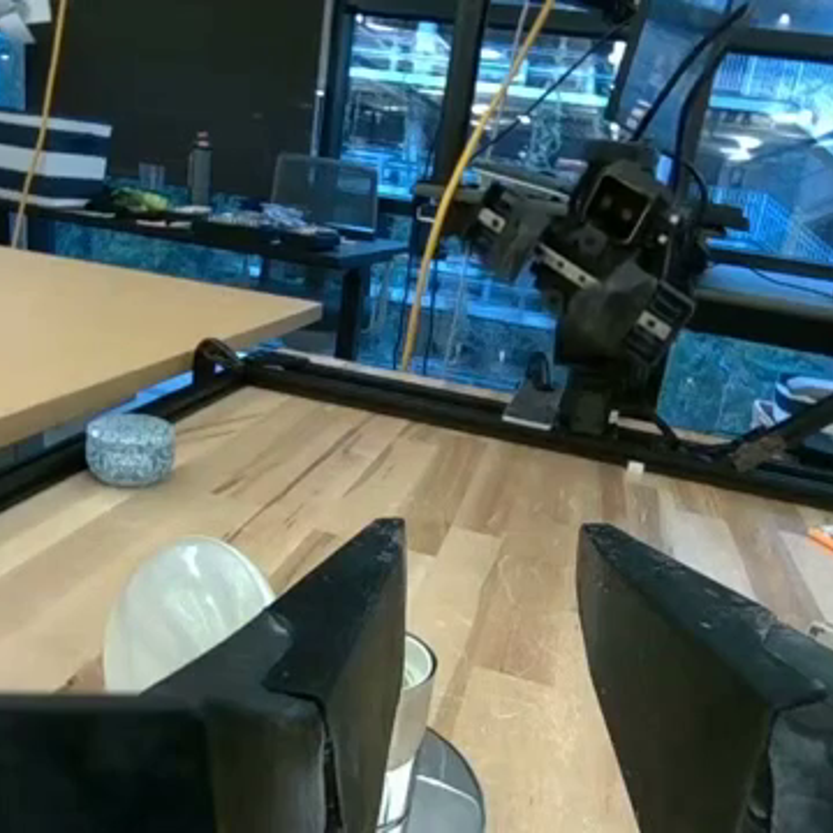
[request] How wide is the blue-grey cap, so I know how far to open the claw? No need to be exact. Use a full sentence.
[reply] Side to side, the width of the blue-grey cap is about 62 millimetres.
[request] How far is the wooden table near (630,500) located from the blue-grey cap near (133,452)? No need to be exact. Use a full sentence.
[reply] Taking depth into account, the wooden table and the blue-grey cap are 411 millimetres apart.
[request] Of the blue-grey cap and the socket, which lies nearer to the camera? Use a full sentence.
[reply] Depth-wise, of the blue-grey cap and the socket, the nearer is the socket.
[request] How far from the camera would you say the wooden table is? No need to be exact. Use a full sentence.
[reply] Seen from the camera, the wooden table lies at a depth of 654 millimetres.
